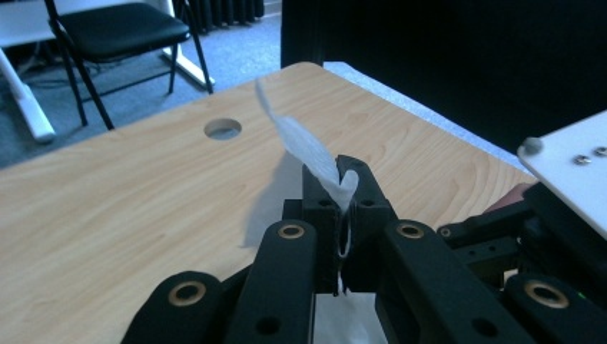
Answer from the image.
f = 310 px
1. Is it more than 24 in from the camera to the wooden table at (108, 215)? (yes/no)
no
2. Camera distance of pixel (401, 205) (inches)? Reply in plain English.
The z-distance from the camera to pixel (401, 205) is 13.6 in.
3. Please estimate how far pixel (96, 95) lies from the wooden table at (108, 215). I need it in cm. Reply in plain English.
Pixel (96, 95) and the wooden table at (108, 215) sit about 88.1 cm from each other.
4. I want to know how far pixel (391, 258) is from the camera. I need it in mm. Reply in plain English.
Pixel (391, 258) has a depth from the camera of 68 mm.
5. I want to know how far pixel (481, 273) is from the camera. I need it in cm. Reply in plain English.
Pixel (481, 273) appears at a camera distance of 17.0 cm.
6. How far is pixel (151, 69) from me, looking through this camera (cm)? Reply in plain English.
The distance from the camera to pixel (151, 69) is 168.0 cm.
